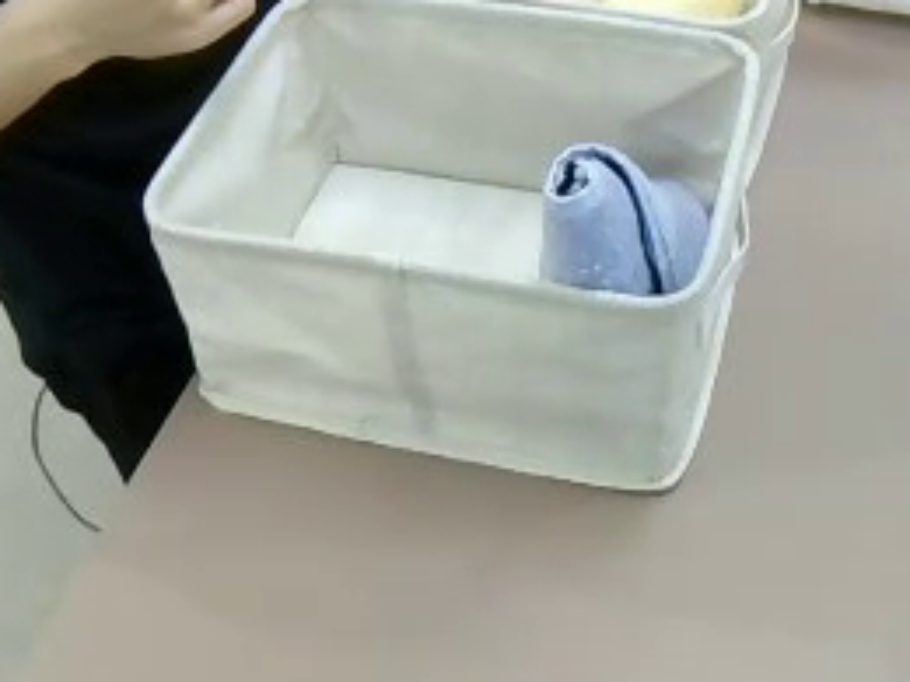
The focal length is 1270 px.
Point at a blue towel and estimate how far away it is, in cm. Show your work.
Pixel: (621, 232)
Opposite edges: (615, 293), (634, 165)
Apparent size = √((634 - 615)² + (293 - 165)²) = 129 px
Real size ≈ 5.9 cm
Depth = focal length · real size / apparent size = 1270 · 5.9 / 129 = 58.1 cm
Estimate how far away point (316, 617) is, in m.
0.632
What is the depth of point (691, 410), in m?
0.632
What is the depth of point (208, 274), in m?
0.619
